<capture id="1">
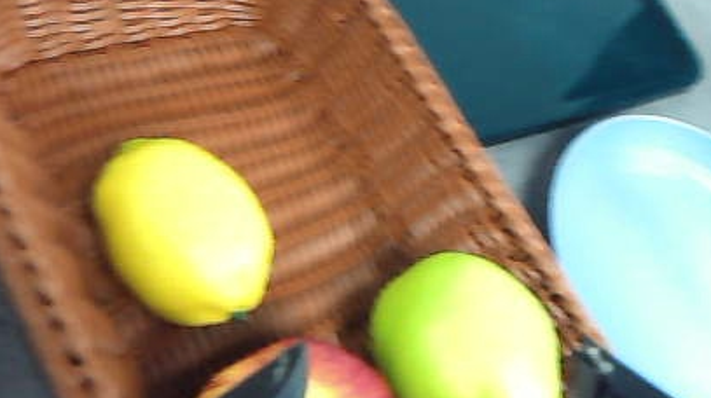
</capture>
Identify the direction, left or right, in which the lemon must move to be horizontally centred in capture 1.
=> right
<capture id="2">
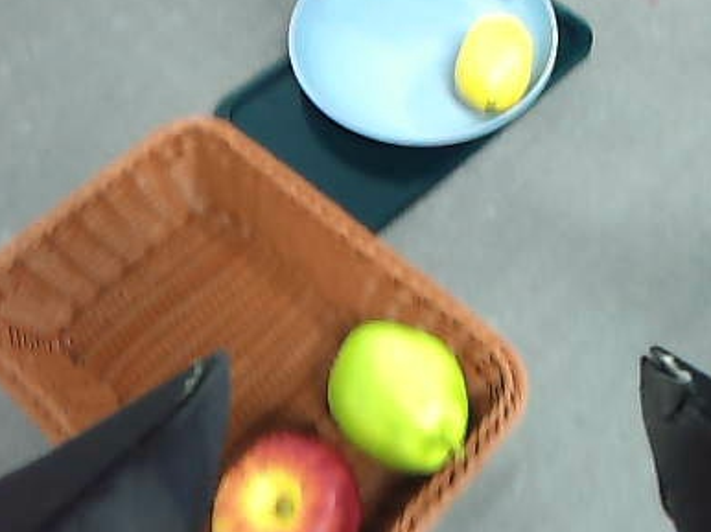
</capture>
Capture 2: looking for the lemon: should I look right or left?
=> right
